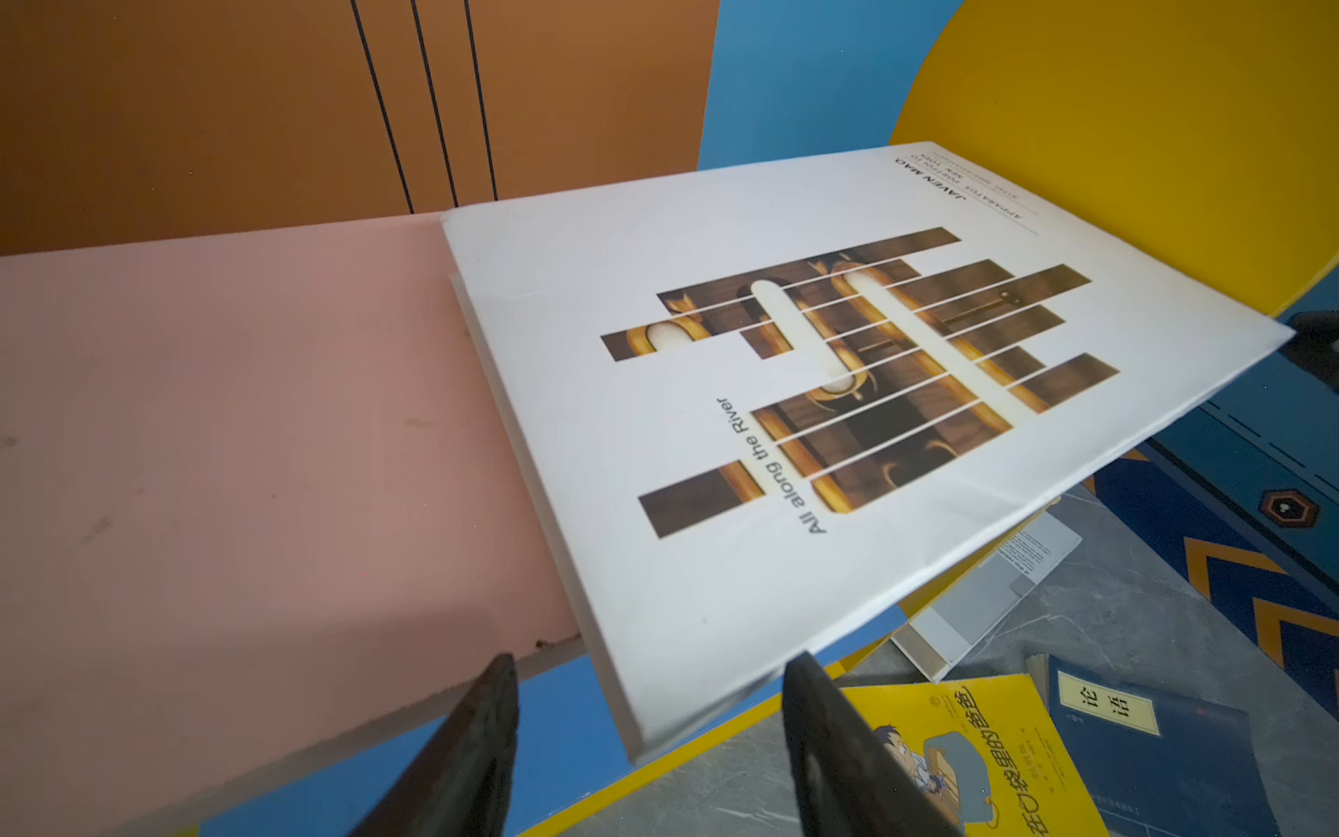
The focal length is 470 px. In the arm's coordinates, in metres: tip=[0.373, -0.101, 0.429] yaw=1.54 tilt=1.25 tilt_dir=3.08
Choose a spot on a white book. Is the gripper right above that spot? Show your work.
White book: pixel (811, 361)
Going straight down, the gripper lands at: (648, 681)
Gap right in the picture ≈ 0.047 m
Gap up in the picture ≈ 0.075 m
Picture right, in the arm's axes = (cos(yaw), sin(yaw)) = (cos(1.54), sin(1.54)) = (0.031, 1.000)
Picture up, in the arm's axes = (-sin(yaw), cos(yaw)) = (-1.000, 0.031)
Move = gap right × picture right + gap up × picture up = 0.047 × (0.031, 1.000) + 0.075 × (-1.000, 0.031) = (-0.074, 0.049) m
New position = tip + move = (0.373, -0.101) + (-0.074, 0.049) = (0.299, -0.052) m
Length of the move = √((-0.074)² + 0.049²) = 0.089 m
Lined up (within 0.02 m)? 0.089 ≥ 0.02, so no
